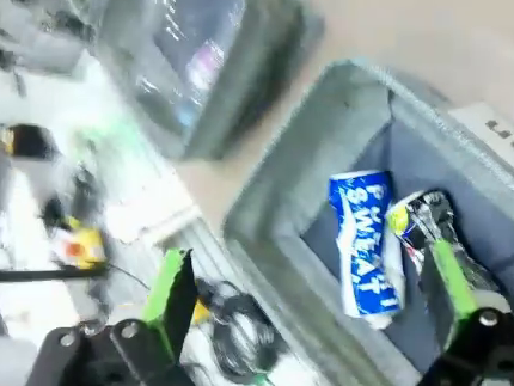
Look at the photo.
I'm curious how wide the blue can near (366, 244) is.
[A] 0.8 inches [B] 1.9 inches [C] 1.2 inches [D] 0.5 inches
[B] 1.9 inches

How much distance separates the camera from the basket near (277, 183)?
[A] 9.5 inches [B] 16.4 inches
[B] 16.4 inches

What's the distance to the blue can near (366, 244) from the camera position?
[A] 21.4 inches [B] 13.6 inches
[B] 13.6 inches

